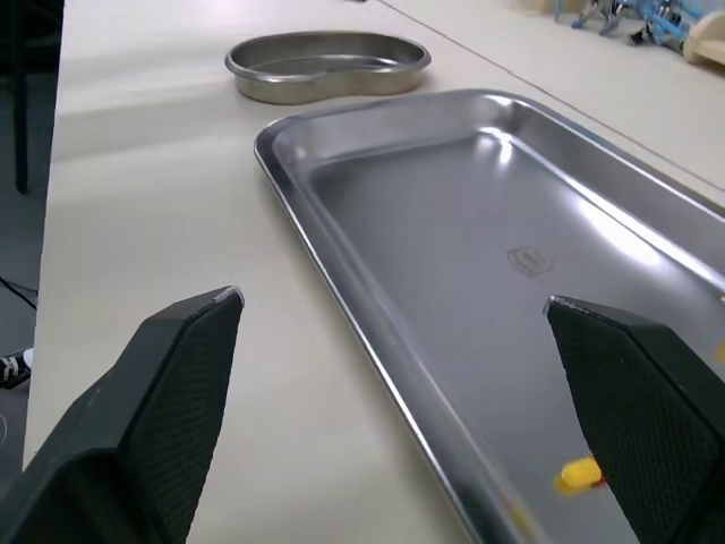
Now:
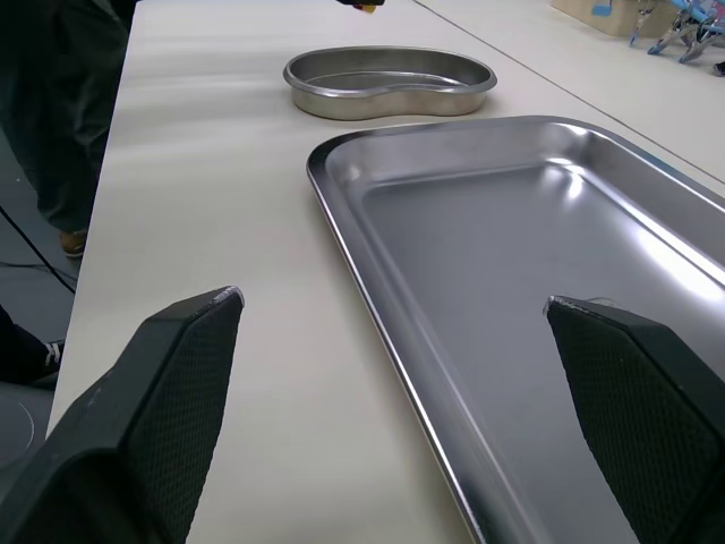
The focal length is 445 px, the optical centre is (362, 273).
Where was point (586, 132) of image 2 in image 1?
[511, 102]
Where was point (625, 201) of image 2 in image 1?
[551, 163]
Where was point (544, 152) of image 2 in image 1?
[475, 123]
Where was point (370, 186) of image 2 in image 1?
[317, 164]
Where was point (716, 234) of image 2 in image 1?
[625, 185]
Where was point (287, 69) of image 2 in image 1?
[228, 58]
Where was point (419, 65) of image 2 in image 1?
[357, 47]
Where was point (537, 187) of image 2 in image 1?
[473, 156]
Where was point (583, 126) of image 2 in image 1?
[510, 96]
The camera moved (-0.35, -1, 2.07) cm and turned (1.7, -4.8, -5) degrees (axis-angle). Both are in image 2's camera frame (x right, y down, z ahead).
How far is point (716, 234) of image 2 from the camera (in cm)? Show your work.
In image 1: (625, 185)
Lens distortion: too large to triangulate
Depth ≈ 23.8 cm
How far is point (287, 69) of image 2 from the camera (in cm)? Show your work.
In image 1: (228, 58)
Lens distortion: small
Corrected for the turn = (228, 58) rotated by (-1.7, 4.8, 5) degrees = (287, 69)
Disparity in x = 287 - 287 = 0 px, too small to triangulate
Depth ≈ 38.3 cm
